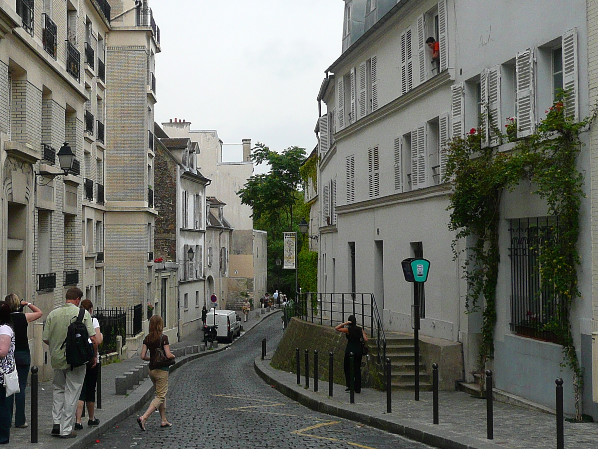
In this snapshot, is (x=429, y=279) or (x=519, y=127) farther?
(x=429, y=279)

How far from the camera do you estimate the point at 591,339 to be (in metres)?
13.5

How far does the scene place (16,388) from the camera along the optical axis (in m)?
10.0

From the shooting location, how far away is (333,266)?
3203 centimetres

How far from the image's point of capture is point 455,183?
680 inches

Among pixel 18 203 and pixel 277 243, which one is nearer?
pixel 18 203

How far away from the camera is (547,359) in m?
15.0

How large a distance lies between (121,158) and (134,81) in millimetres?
3503

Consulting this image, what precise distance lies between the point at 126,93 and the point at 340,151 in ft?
42.7

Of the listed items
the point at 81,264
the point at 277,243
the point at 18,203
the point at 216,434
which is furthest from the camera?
the point at 277,243

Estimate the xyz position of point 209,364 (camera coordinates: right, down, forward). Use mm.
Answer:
(-3284, 5117, 32204)

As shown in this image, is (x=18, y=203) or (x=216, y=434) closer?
(x=216, y=434)

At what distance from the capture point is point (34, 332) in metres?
20.4

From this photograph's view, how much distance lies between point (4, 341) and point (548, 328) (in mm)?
9072

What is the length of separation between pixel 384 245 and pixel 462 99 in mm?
6695

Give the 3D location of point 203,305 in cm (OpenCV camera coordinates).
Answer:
(-660, 556, 6012)

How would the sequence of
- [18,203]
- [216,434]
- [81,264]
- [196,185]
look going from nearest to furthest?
1. [216,434]
2. [18,203]
3. [81,264]
4. [196,185]

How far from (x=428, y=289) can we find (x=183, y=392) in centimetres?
623

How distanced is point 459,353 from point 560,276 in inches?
205

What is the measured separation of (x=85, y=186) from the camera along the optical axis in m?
29.4

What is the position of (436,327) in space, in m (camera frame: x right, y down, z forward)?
(3.10, 2.34, 20.70)

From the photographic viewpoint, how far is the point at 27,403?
14290 mm

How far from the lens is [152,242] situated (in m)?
40.9
